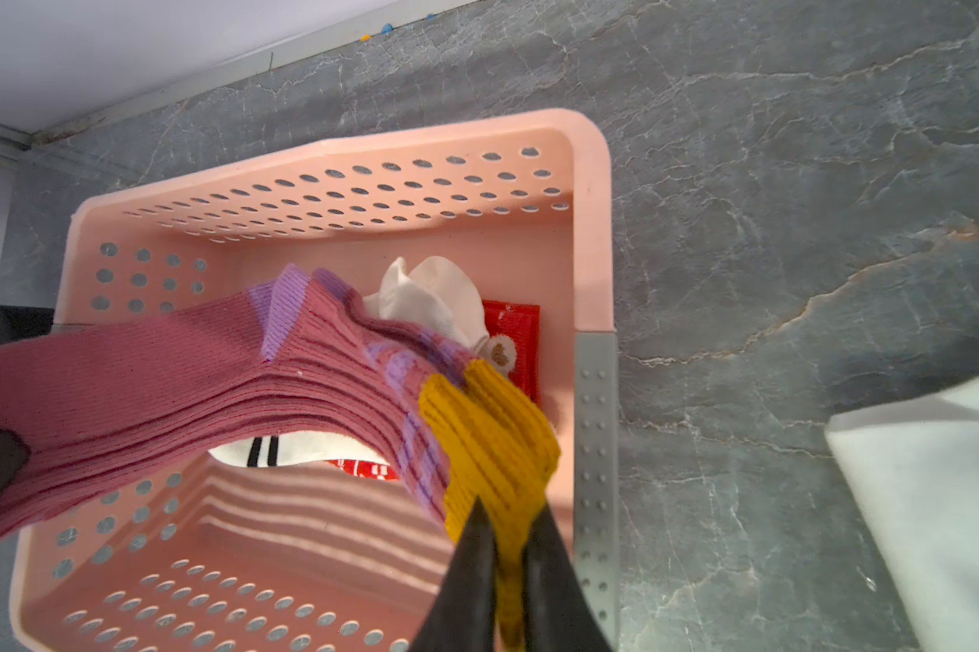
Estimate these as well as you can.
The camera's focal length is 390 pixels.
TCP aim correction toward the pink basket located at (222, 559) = Left: 18 cm, down: 16 cm.
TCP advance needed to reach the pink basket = 8 cm.
